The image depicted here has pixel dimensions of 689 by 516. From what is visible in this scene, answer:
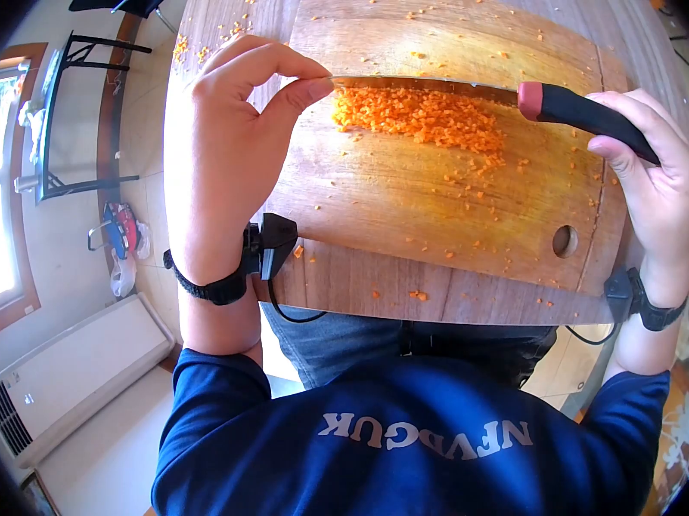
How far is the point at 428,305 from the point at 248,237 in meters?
0.17

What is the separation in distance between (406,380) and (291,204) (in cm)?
25.3

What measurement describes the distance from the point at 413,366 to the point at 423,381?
39mm

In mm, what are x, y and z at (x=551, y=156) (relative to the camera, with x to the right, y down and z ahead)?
(168, -83, 155)

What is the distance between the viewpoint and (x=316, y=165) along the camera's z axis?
21.3 centimetres

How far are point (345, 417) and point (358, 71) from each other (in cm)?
32.3

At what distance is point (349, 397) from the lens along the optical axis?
0.27 meters

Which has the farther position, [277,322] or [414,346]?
[277,322]

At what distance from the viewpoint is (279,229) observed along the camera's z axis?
0.21 meters

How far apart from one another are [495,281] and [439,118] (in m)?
0.15

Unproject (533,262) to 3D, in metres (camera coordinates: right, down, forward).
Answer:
(0.161, 0.004, 0.184)

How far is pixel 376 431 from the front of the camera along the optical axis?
0.22 m

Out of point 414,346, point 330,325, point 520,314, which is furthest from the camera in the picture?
point 330,325

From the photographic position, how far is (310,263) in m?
0.26

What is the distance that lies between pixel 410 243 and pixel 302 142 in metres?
0.13

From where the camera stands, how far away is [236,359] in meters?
0.28

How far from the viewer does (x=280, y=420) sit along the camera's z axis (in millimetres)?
221

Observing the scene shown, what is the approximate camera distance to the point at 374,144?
0.645ft

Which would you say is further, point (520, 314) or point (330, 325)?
point (330, 325)

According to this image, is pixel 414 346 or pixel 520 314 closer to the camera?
pixel 520 314

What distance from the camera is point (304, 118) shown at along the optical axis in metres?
0.20

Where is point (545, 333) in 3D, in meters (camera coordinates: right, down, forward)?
(0.312, 0.119, 0.313)

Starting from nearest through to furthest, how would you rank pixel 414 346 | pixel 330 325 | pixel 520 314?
pixel 520 314 < pixel 414 346 < pixel 330 325
